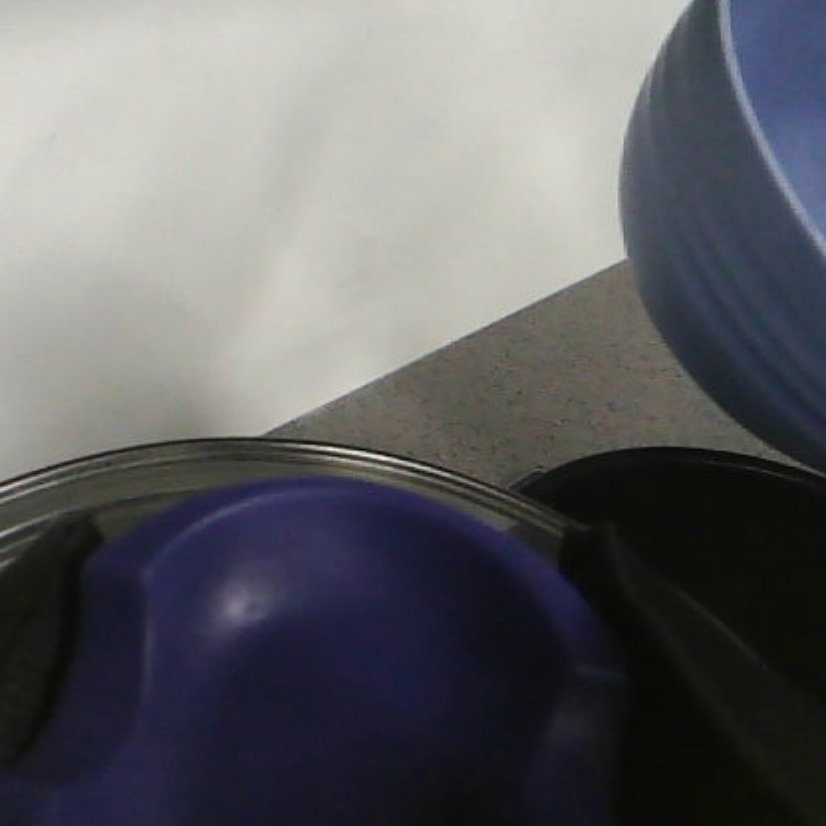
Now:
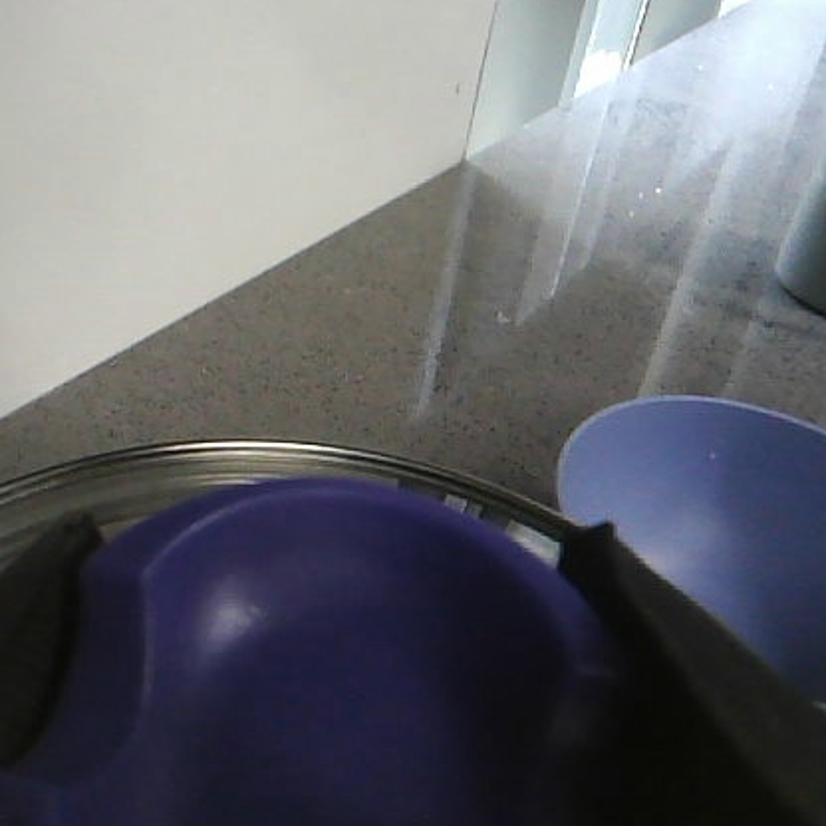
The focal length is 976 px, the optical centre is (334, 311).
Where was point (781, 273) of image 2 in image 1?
out of view
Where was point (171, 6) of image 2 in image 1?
[591, 51]
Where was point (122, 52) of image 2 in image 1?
[550, 86]
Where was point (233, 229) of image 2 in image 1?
[591, 229]
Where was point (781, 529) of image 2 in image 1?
out of view
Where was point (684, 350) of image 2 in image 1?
out of view
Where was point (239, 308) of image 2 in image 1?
[588, 296]
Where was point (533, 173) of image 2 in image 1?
out of view
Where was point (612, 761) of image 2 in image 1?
on the gripper
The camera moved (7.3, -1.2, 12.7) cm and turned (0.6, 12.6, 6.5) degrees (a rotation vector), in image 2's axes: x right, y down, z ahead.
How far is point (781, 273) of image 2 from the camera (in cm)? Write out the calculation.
Match in image 1: out of view, so can't triangulate
Depth by eye ≈ 64.4 cm
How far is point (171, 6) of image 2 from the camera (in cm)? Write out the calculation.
Match in image 1: (591, 51)
Lens distortion: small
With the camera's turn undone = (591, 51) rotated by (-0.6, -12.6, -6.5) degrees = (342, 55)
Parallax in x = 342 - 171 = 171 px
Pixels from centre = 342 - 334 = 8 px
Depth = (focal length · move right - pixels from centre · move ahead) / parallax = (976 · 7.3 - 8 · 12.7) / 171 = (7124.8 - 101.6) / 171 = 7023.2 / 171 = 41.1 cm
